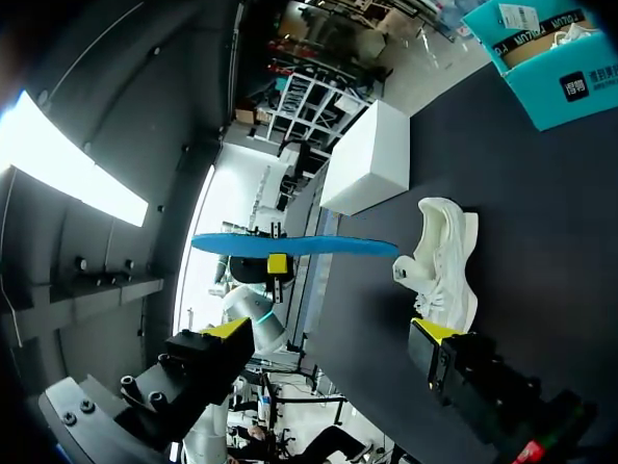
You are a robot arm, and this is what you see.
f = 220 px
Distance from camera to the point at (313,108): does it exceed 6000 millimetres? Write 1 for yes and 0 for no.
0
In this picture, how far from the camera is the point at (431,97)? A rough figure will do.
About 166 centimetres from the camera.
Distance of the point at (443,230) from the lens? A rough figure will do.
Looks like 38 centimetres.
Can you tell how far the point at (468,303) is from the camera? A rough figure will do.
Estimated at 29 centimetres.
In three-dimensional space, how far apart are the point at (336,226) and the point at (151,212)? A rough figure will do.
The distance is about 430 centimetres.
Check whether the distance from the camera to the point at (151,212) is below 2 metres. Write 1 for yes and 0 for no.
0
